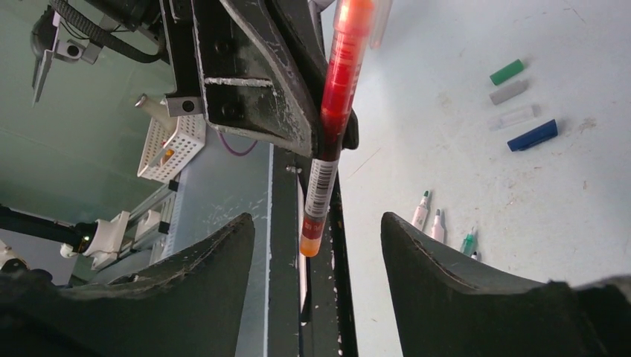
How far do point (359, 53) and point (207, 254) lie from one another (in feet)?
0.236

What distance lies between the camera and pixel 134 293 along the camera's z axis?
5.9 cm

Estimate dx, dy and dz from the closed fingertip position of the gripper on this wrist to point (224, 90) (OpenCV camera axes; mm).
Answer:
(-45, -61, 6)

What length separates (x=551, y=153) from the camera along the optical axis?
28.2 cm

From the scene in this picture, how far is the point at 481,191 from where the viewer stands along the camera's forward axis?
12.30 inches

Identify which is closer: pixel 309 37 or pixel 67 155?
pixel 309 37

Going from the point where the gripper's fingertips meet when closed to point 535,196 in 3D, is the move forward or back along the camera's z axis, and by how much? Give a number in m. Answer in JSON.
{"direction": "forward", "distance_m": 0.129}

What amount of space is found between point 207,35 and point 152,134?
0.960 metres

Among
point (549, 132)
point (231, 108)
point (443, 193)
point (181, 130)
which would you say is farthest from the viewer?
point (181, 130)

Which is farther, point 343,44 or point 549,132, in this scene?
point 549,132

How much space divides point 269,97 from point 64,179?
1951mm

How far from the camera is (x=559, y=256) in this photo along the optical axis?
0.821ft

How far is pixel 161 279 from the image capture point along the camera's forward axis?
0.074 meters

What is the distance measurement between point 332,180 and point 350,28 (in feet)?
0.184

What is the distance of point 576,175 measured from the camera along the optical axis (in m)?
0.263

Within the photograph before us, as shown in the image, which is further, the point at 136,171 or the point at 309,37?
the point at 136,171

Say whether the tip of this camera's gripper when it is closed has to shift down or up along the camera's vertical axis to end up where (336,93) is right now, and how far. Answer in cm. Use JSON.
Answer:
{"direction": "up", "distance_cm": 4.4}

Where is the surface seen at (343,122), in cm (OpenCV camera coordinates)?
(0.8, -1.8, 10.5)

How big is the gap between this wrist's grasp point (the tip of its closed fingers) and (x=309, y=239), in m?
0.011

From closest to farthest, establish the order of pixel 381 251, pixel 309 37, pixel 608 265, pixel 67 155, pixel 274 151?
pixel 309 37, pixel 608 265, pixel 381 251, pixel 274 151, pixel 67 155

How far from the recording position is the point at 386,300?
0.336 metres

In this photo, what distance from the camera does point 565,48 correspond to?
30.9 centimetres

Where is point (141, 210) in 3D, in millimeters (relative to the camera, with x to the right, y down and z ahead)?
(-533, 94, 962)

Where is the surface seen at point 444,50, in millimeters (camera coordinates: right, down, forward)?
(164, -166, 413)

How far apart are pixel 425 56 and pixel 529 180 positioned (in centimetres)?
22.4

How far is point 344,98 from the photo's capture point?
0.322ft

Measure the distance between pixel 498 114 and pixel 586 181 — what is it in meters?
0.105
